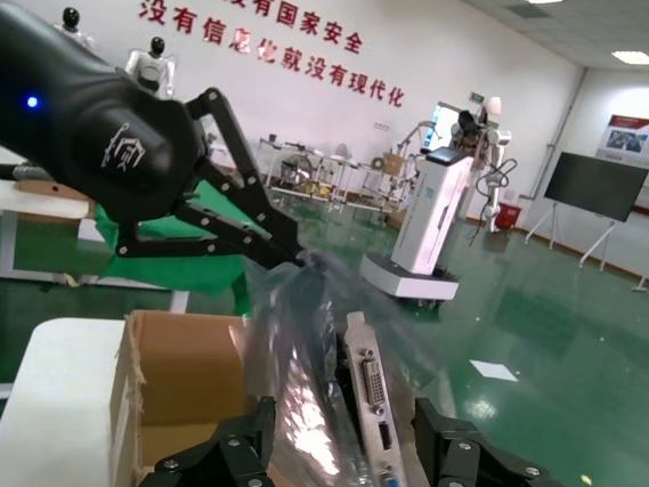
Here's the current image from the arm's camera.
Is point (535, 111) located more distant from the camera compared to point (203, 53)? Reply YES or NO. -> YES
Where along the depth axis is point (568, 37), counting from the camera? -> 20.2 ft
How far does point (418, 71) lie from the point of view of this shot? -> 20.1 ft
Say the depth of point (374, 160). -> 20.0 ft
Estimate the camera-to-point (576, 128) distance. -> 22.8 ft
